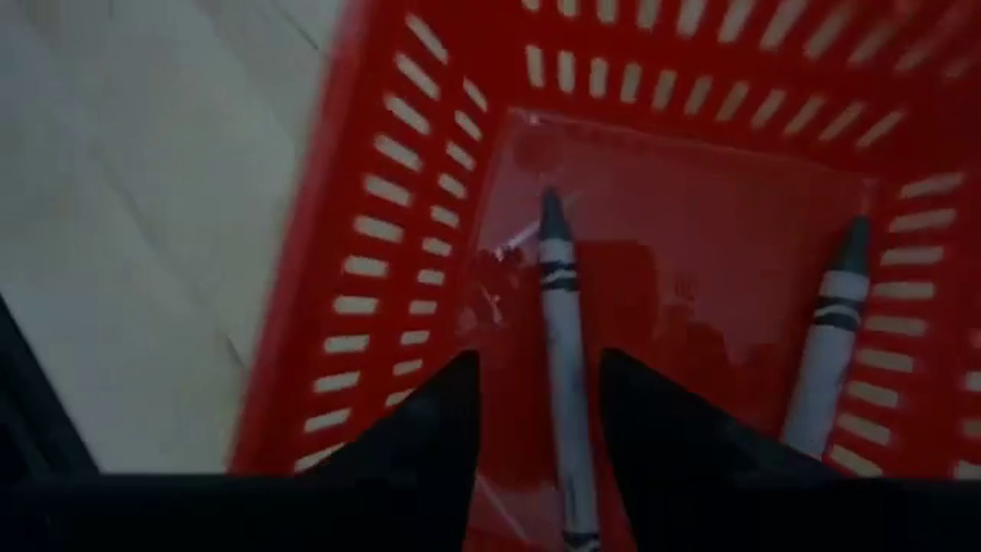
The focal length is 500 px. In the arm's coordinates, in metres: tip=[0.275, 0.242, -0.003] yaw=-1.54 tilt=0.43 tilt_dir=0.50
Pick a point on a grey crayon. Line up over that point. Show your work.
Grey crayon: pixel (843, 293)
Going straight down, the gripper lands at: (545, 359)
Gap right in the image: about 0.062 m
Gap up in the image: about 0.015 m
Image right, in the arm's axes = (cos(yaw), sin(yaw)) = (cos(-1.54), sin(-1.54)) = (0.031, -1.000)
Image up, in the arm's axes = (-sin(yaw), cos(yaw)) = (1.000, 0.031)
Move = gap right * image right + gap up * image up = 0.062 * (0.031, -1.000) + 0.015 * (1.000, 0.031) = (0.017, -0.062) m
Target = tip + move = (0.275, 0.242) + (0.017, -0.062) = (0.292, 0.180) m
Length of the move = sqrt(0.017^2 + (-0.062)^2) = 0.064 m
Lined up before the move (within 0.02 m)? 0.064 >= 0.02, so no
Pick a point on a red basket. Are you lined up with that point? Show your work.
Red basket: pixel (716, 120)
Going straight down, the gripper lands at: (545, 359)
Gap right in the image: about 0.038 m
Gap up in the image: about 0.054 m
Image right, in the arm's axes = (cos(yaw), sin(yaw)) = (cos(-1.54), sin(-1.54)) = (0.031, -1.000)
Image up, in the arm's axes = (-sin(yaw), cos(yaw)) = (1.000, 0.031)
Move = gap right * image right + gap up * image up = 0.038 * (0.031, -1.000) + 0.054 * (1.000, 0.031) = (0.055, -0.036) m
Target = tip + move = (0.275, 0.242) + (0.055, -0.036) = (0.330, 0.206) m
Length of the move = sqrt(0.055^2 + (-0.036)^2) = 0.066 m
Lined up (within 0.02 m)? 0.066 >= 0.02, so no
